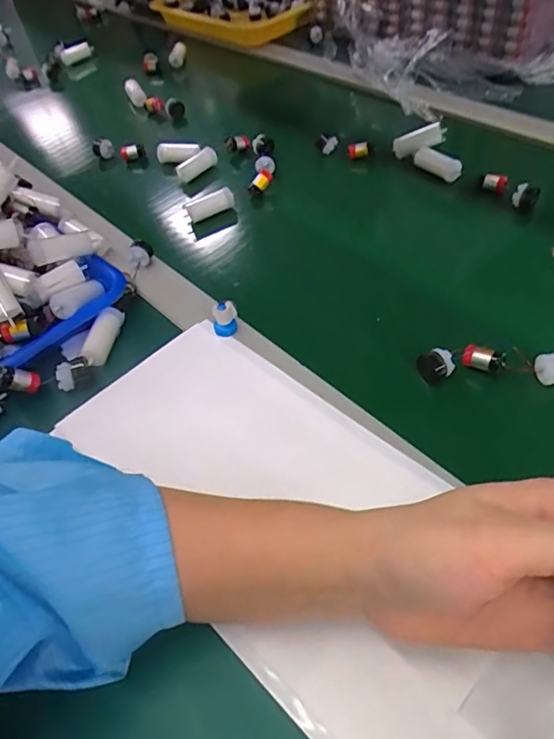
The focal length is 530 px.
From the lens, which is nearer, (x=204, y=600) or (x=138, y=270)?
(x=204, y=600)

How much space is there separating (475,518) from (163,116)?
0.709m

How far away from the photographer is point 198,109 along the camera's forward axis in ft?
3.682

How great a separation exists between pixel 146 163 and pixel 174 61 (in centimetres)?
30.4

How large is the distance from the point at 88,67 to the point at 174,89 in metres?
0.155

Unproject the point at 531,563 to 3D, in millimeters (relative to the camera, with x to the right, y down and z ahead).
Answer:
(87, 66, 180)

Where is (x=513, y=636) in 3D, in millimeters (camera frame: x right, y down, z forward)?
(96, 108, 213)

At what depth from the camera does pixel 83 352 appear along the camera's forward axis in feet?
1.313

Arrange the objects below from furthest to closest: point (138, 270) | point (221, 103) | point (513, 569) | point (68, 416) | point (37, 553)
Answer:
1. point (221, 103)
2. point (138, 270)
3. point (68, 416)
4. point (37, 553)
5. point (513, 569)

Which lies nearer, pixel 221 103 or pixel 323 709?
pixel 323 709

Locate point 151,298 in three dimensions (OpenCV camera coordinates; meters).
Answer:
(-0.115, -0.065, 0.482)

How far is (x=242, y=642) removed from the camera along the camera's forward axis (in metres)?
0.270

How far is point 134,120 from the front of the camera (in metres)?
0.754

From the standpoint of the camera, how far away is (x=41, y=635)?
0.220 metres

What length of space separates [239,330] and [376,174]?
30.9 centimetres

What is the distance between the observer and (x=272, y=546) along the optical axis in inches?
8.94

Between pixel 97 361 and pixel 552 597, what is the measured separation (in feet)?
1.096

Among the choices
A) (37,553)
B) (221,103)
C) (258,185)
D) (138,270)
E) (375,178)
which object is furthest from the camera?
(221,103)

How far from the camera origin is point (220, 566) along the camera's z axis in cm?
23.1

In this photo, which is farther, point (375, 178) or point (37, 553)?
point (375, 178)

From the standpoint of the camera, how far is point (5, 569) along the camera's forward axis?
22.0cm

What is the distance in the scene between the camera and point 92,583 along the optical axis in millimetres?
228

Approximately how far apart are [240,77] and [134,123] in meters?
0.349
